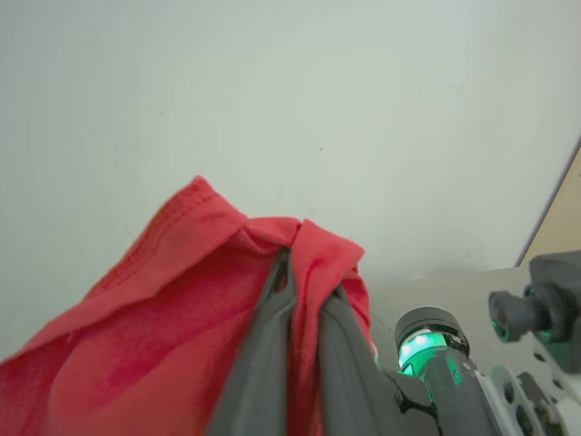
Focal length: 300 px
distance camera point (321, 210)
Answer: ~797 mm.
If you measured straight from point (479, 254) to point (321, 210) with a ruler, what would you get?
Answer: ~911 mm.
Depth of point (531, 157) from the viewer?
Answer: ~1175 mm.
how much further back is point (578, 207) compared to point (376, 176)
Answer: ~449 mm.
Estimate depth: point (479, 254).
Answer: ~1274 mm.
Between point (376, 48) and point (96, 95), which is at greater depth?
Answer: Point (376, 48).
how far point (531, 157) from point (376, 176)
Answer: ~827 mm.
